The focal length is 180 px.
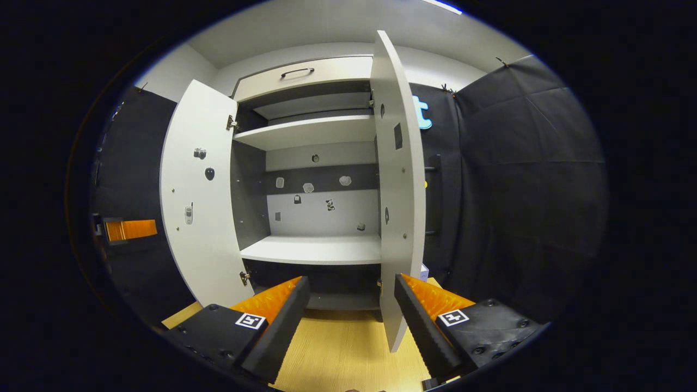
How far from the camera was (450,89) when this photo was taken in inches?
34.36

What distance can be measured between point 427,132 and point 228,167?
1045 millimetres

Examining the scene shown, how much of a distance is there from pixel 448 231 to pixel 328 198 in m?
0.776

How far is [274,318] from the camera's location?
76mm

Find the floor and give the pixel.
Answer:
(343,354)

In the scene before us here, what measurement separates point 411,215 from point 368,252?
1.192ft

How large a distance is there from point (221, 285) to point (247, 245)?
0.218 m

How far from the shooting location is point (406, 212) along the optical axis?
213 mm

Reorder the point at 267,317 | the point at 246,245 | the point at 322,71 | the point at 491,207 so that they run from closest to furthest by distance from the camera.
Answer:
1. the point at 267,317
2. the point at 322,71
3. the point at 246,245
4. the point at 491,207

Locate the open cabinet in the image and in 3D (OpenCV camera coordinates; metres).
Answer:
[318, 179], at (-0.132, -0.099, 0.734)

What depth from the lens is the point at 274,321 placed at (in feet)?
0.237

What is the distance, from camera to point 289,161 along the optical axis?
2.408ft

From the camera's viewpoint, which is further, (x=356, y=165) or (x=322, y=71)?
(x=356, y=165)

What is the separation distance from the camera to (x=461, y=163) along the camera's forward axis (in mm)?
919

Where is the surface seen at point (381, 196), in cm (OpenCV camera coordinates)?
(7.8, -0.9, 41.6)

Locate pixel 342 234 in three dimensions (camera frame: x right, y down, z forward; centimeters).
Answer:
(-3.2, 16.9, 74.5)

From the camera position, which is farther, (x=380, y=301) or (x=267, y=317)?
(x=380, y=301)

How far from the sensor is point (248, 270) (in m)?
0.514

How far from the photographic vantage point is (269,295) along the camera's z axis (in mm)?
104
